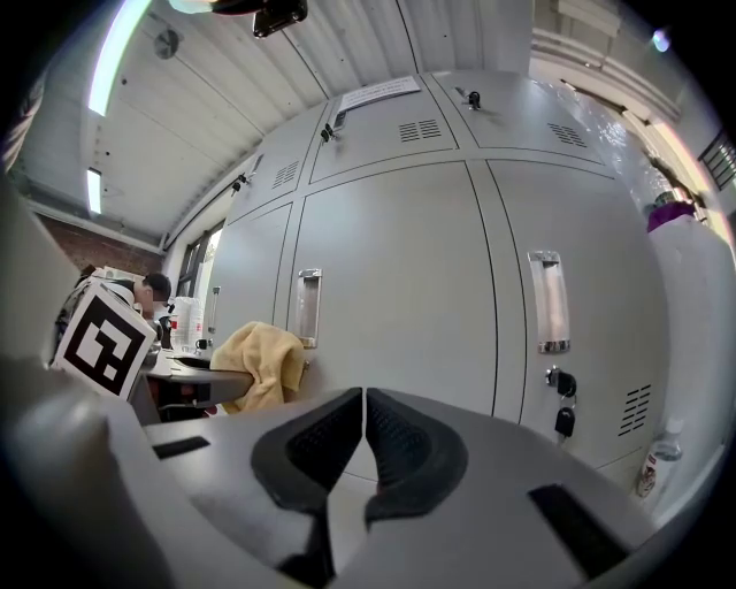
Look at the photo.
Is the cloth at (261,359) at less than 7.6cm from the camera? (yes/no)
no
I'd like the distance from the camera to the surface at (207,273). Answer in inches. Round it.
Roughly 74in from the viewpoint.
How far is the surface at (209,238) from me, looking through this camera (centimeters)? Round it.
206cm from the camera.
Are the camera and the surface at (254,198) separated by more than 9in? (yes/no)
yes
